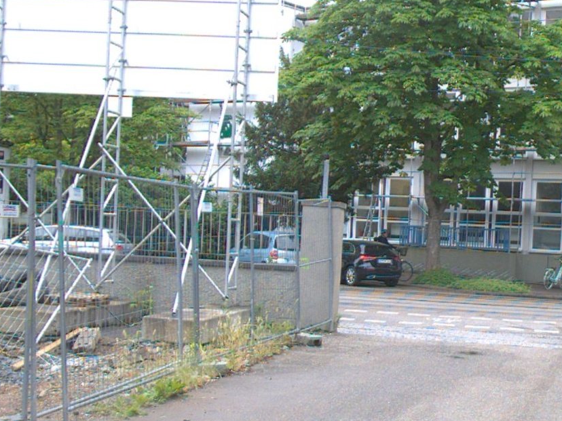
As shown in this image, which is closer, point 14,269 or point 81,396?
point 81,396

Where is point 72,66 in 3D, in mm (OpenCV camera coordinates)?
(-3243, -2161, 17997)

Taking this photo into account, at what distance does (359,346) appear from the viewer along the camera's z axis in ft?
49.4

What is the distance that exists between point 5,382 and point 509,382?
522 cm

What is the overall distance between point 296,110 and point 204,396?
3114cm

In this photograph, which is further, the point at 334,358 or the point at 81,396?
the point at 334,358

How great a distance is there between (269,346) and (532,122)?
73.6 ft

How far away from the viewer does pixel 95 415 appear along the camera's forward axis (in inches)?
368

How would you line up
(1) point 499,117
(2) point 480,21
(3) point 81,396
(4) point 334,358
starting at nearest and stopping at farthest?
1. (3) point 81,396
2. (4) point 334,358
3. (2) point 480,21
4. (1) point 499,117

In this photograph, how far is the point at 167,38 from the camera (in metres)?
17.6

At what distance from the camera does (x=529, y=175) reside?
45.4m

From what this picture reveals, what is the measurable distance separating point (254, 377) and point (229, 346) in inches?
40.2

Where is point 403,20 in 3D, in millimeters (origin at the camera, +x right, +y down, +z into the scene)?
(3726, -5520, 33323)

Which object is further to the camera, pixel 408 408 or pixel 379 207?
pixel 379 207

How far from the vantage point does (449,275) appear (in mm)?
37100

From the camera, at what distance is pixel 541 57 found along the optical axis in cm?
3570

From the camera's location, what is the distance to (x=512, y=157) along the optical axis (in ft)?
151

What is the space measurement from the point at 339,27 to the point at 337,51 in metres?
1.24

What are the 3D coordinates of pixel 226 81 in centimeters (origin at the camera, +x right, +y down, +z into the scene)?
(-83, -190, 1736)

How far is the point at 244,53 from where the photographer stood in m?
17.3

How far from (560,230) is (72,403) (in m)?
37.9

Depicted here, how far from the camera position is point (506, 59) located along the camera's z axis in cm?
3973

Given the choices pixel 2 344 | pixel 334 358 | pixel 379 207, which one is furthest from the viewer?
pixel 379 207
